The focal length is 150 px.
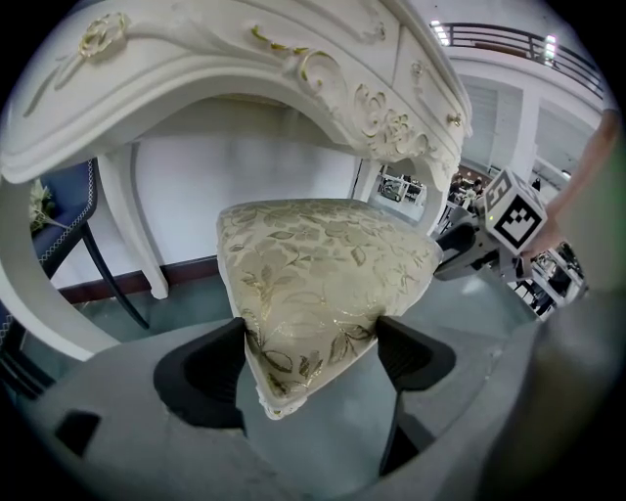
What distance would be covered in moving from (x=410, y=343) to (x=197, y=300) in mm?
634

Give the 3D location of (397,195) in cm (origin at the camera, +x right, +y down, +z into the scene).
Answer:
(315.9, -197.1, 491.6)

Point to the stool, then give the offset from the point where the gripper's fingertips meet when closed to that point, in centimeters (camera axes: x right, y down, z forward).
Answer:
(323, 263), offset (0.0, -4.0, 1.1)

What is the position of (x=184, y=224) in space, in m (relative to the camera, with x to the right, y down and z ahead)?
(-0.424, -0.077, 0.393)

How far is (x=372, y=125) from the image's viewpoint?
0.122 meters

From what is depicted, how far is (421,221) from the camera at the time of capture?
1.590ft

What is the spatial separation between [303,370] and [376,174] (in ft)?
2.569

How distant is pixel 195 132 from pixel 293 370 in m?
0.525

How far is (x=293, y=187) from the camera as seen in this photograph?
56.5 cm

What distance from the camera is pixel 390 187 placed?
502.1 centimetres

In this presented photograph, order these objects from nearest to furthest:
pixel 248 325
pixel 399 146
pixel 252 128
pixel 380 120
pixel 248 325 → pixel 380 120 → pixel 399 146 → pixel 252 128

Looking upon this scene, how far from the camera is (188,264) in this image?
1.528ft

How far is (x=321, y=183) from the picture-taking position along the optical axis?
0.631 m

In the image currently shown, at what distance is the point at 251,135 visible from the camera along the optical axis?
363mm

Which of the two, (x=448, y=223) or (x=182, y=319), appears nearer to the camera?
(x=182, y=319)

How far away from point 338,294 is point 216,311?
20.63 inches

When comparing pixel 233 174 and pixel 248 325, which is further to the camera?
pixel 233 174

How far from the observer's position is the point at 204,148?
309mm
